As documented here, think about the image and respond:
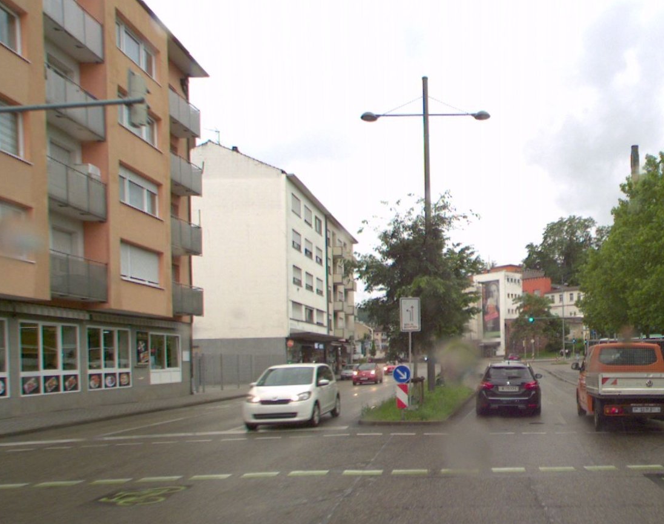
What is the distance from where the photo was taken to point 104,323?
25.9 m

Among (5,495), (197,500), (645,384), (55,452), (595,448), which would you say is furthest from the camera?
(55,452)

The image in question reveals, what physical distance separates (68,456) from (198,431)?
3.54 meters

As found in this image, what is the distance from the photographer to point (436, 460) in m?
8.52

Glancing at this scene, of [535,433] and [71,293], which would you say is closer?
[535,433]

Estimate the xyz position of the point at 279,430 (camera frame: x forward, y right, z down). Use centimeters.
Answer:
(1380, -111, 380)

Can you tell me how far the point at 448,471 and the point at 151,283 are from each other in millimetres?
22236

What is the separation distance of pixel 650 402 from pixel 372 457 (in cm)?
652

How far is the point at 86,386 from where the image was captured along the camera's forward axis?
80.1 ft

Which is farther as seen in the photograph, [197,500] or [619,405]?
[619,405]

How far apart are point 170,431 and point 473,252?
48.3 ft

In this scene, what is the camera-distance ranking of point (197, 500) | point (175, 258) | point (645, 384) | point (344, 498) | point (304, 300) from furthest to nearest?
point (304, 300) > point (175, 258) > point (645, 384) > point (197, 500) > point (344, 498)

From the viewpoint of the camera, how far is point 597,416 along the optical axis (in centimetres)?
1099

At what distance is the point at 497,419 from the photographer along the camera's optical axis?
13883mm

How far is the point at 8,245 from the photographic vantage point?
20802 millimetres

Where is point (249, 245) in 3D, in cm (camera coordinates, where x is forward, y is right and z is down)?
(4995, -575, -108)

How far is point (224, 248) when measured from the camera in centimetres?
4991

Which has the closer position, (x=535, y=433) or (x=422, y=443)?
(x=422, y=443)

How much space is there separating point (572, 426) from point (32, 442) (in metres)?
12.0

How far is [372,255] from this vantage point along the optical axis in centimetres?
1821

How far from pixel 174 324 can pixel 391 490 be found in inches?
994

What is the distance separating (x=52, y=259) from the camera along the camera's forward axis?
22007mm

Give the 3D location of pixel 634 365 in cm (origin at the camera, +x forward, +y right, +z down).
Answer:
(1183, 671, 216)
